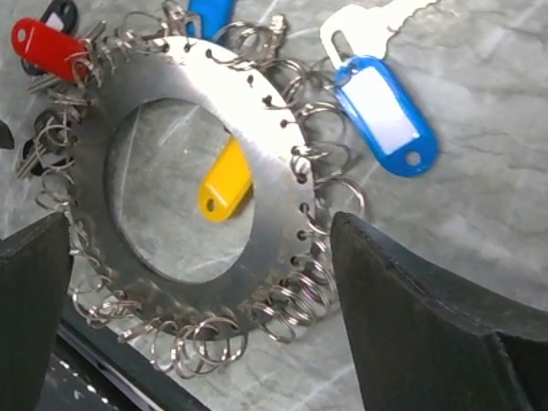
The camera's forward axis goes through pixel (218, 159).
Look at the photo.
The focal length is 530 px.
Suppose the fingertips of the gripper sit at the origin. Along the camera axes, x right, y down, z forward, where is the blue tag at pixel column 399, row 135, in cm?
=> [7.1, -2.7, 4.0]
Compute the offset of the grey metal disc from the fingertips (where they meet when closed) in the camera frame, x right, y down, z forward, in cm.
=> [-0.9, -5.5, 8.1]
